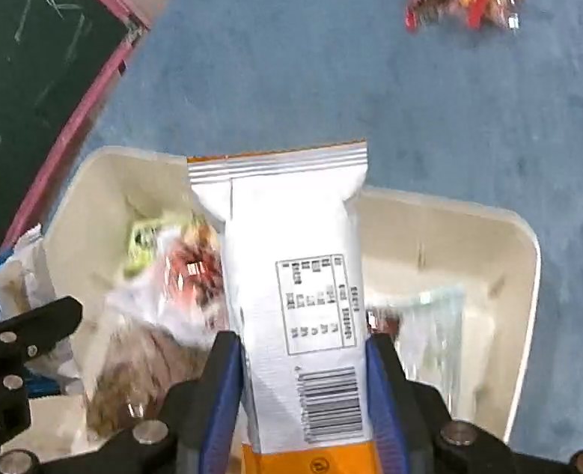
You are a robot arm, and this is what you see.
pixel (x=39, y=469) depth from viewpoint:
6.4 cm
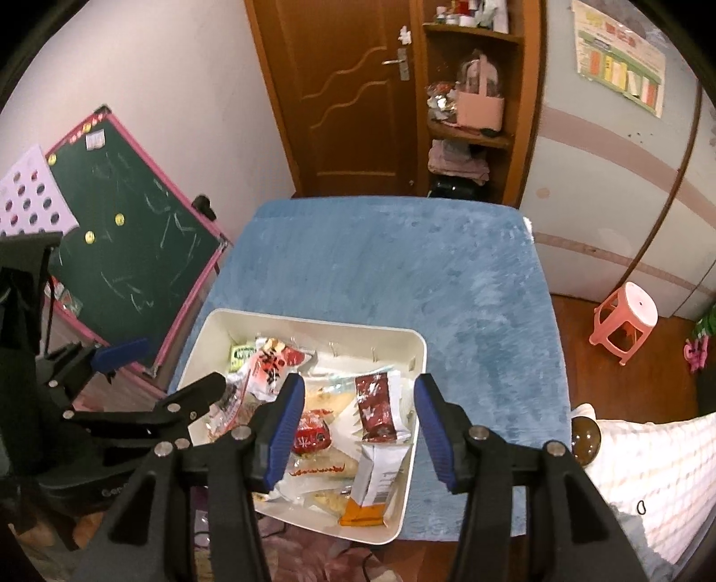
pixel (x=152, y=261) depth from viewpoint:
60.9 cm
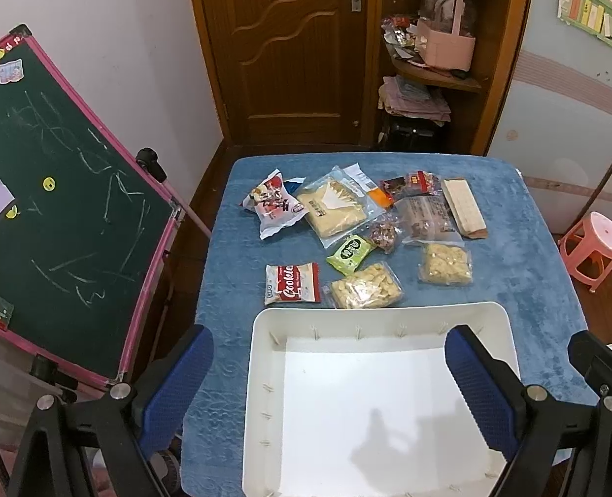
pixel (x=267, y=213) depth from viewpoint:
50.0 cm
